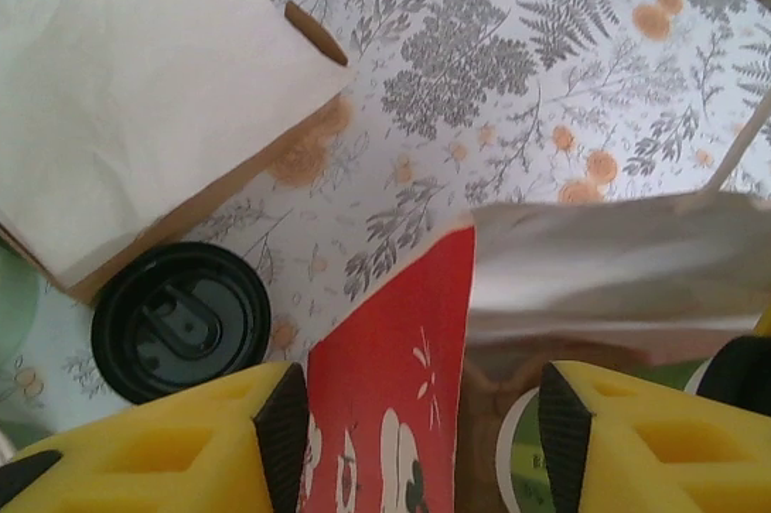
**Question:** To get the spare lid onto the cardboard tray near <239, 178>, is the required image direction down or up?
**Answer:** Up

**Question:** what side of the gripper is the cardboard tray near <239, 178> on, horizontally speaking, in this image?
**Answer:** Left

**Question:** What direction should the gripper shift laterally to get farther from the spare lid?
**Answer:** Right

